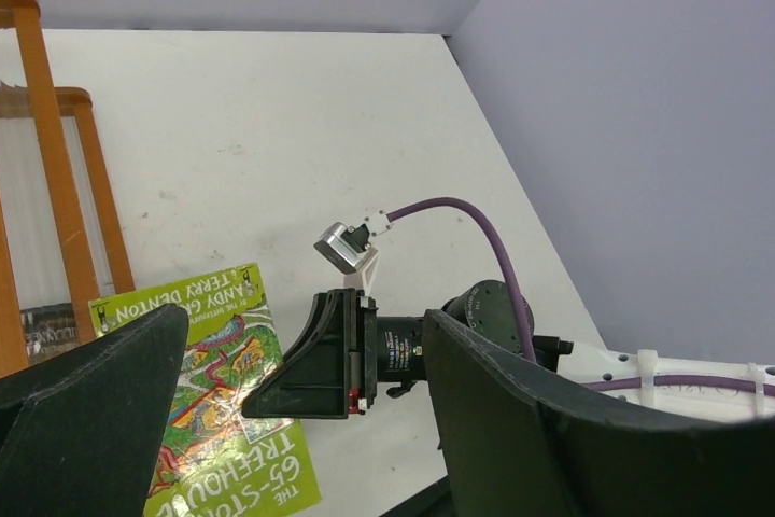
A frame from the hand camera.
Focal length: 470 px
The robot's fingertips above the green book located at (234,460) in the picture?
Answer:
Yes.
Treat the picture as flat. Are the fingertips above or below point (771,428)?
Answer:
Above.
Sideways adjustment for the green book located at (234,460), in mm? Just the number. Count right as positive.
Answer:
-59
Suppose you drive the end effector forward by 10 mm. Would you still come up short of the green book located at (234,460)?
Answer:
Yes.
